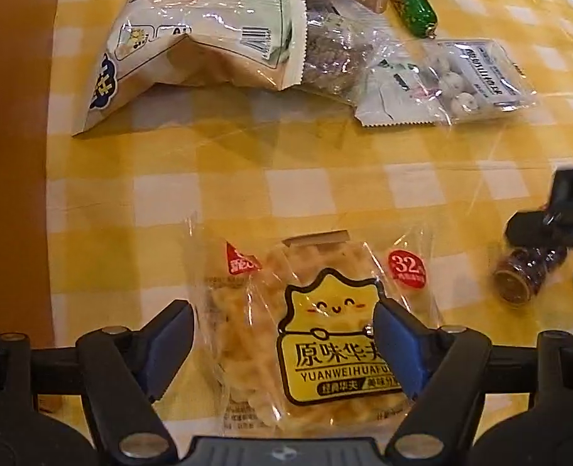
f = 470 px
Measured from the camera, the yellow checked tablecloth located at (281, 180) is 22.5 cm away.
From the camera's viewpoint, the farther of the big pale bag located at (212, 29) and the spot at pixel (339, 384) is the big pale bag located at (212, 29).
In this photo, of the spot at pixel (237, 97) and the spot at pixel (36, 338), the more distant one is the spot at pixel (237, 97).
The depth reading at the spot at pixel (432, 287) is 21.5 cm.
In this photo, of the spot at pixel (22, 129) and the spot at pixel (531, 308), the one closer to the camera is the spot at pixel (22, 129).
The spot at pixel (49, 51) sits 22.6 cm from the camera.
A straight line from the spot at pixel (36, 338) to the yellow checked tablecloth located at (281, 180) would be 13.2 cm long.
